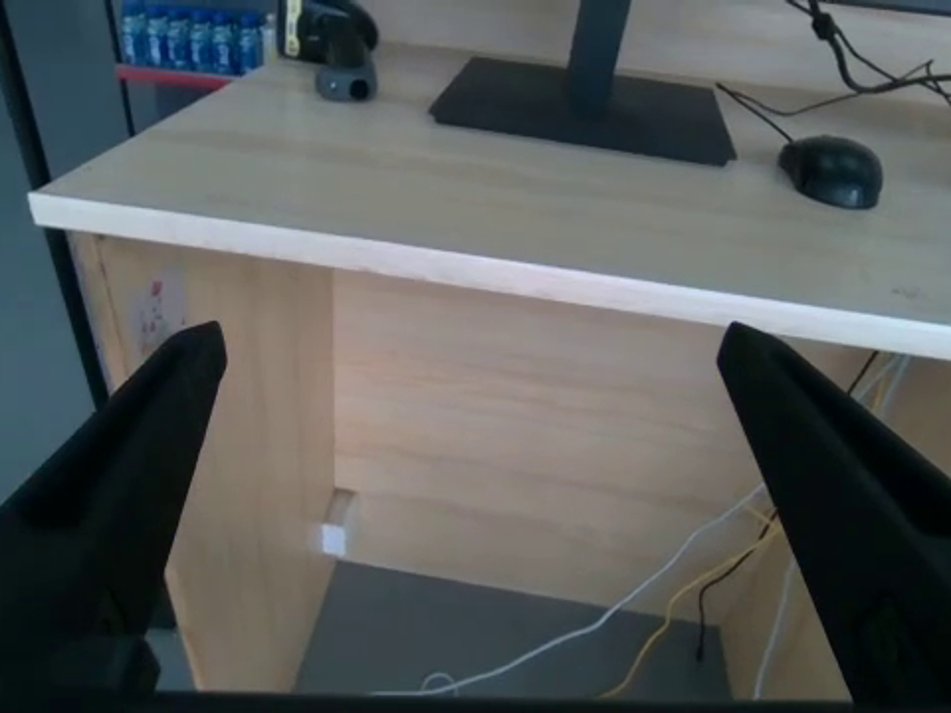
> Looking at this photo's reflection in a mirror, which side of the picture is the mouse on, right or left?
Left.
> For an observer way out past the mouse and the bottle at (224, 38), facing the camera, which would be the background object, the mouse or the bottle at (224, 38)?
The mouse.
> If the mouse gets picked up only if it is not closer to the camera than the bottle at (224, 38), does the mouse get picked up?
No.
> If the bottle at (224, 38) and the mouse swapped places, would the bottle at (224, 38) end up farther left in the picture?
No.
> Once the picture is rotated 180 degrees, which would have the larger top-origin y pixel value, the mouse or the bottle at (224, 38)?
The bottle.
